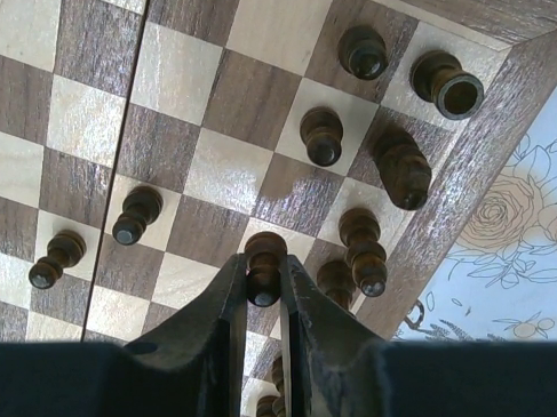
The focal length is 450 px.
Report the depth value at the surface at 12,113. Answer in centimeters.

Roughly 17.1 centimeters.

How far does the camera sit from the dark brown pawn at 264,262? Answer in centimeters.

Roughly 14.8 centimeters.

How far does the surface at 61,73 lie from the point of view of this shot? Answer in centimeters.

Roughly 16.3 centimeters.

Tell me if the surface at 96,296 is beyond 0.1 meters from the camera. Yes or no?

Yes.

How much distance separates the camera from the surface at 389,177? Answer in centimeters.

Roughly 15.0 centimeters.

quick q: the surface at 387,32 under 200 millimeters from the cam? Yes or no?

Yes.

